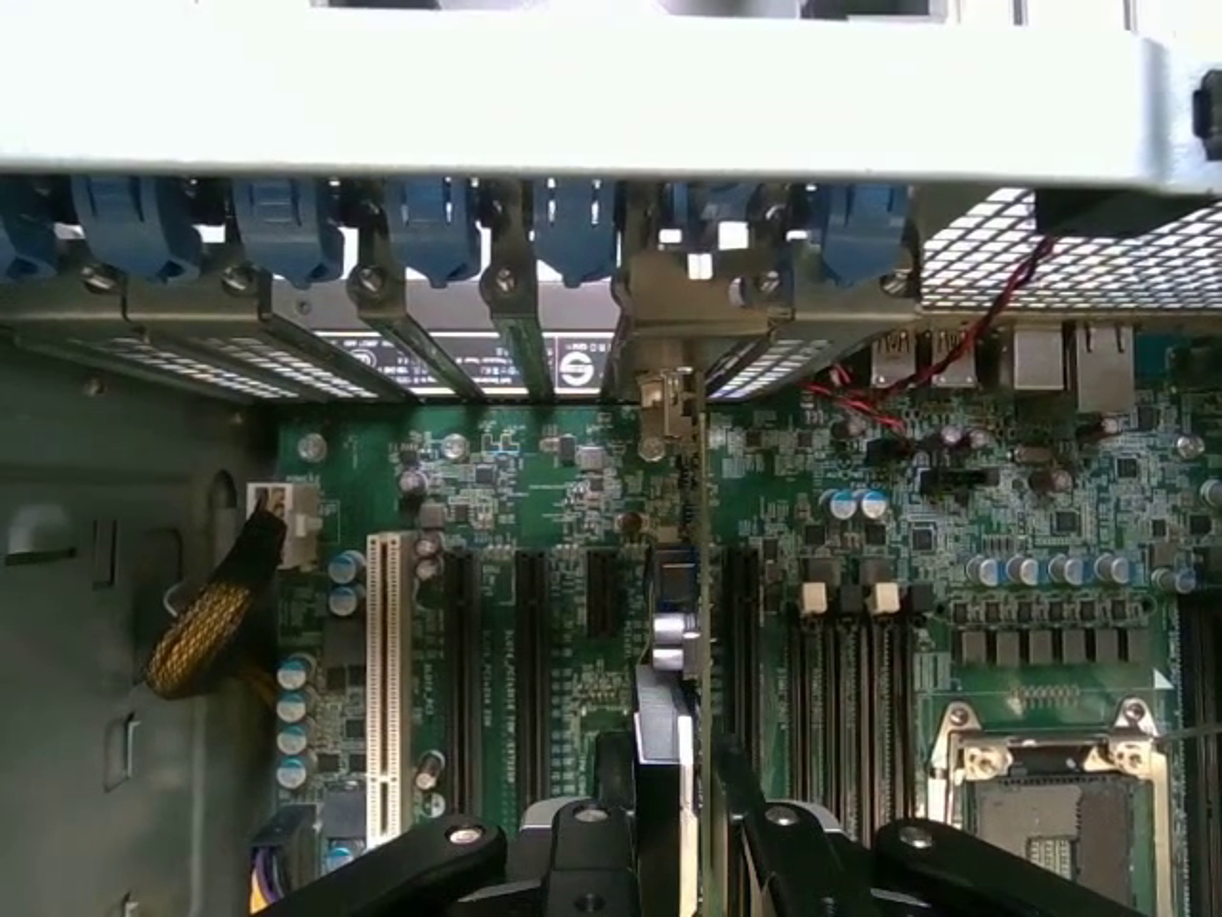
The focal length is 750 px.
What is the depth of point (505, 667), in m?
0.221
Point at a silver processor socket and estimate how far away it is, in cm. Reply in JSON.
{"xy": [1066, 803], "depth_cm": 22.5}
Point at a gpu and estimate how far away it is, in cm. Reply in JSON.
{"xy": [665, 719], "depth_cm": 12.5}
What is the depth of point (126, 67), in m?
0.072
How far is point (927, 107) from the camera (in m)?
0.076
